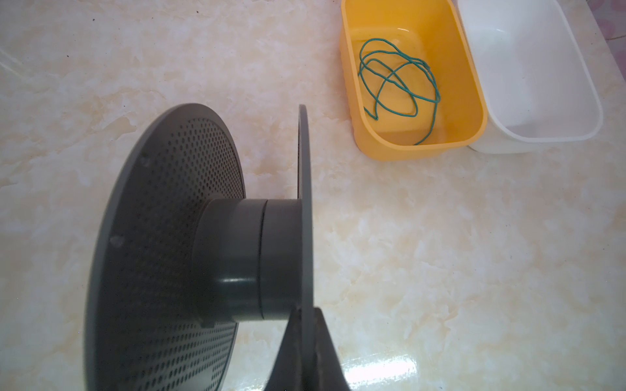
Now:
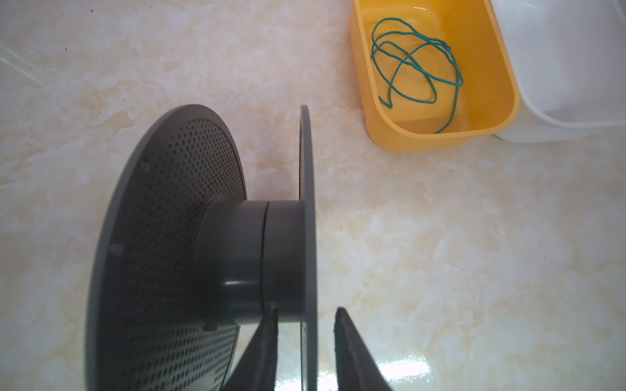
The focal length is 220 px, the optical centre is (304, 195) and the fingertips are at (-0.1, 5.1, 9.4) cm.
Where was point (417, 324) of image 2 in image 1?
[399, 317]
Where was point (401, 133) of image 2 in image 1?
[384, 144]
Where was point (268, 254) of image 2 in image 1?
[265, 252]
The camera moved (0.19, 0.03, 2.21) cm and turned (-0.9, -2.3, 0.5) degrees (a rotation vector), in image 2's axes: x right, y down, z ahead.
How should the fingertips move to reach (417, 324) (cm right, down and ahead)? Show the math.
Match in image 1: (399, 317)
Lens distortion: small
Without the rotation = (399, 317) rotated by (0.9, 2.3, -0.5) degrees = (410, 314)
Parallax in y = 314 - 324 = -10 px
Pixels from centre = 314 - 195 = 119 px
Depth = (focal length · move down - pixels from centre · move ahead) / parallax = (220 · 0.03 - 119 · 2.21) / (-10) = (6.6 - 262.99) / (-10) = -256.39 / (-10) = 25.6 cm
Right of the camera ≈ 13.2 cm
Down from the camera ≈ 14.1 cm
From the fingertips = (right, down, depth) - fingertips = (13.2, 14.1, 25.6) - (-0.1, 5.1, 9.4) = (13.3, 9.0, 16.2) cm
Would the fingertips close on that exact spot? no
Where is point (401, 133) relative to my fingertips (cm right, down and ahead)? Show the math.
Match in image 1: (384, 144)
Lens distortion: small
Without the rotation = (384, 144) rotated by (0.9, 2.3, -0.5) degrees = (394, 139)
Parallax in x = 394 - 401 = -7 px, too small to triangulate
Estimated depth ≈ 22.7 cm
Right of the camera ≈ 10.0 cm
Down from the camera ≈ -6.0 cm
From the fingertips = (right, down, depth) - fingertips = (10.0, -6.0, 22.7) - (-0.1, 5.1, 9.4) = (10.1, -11.1, 13.3) cm
Would the fingertips close on that exact spot? no
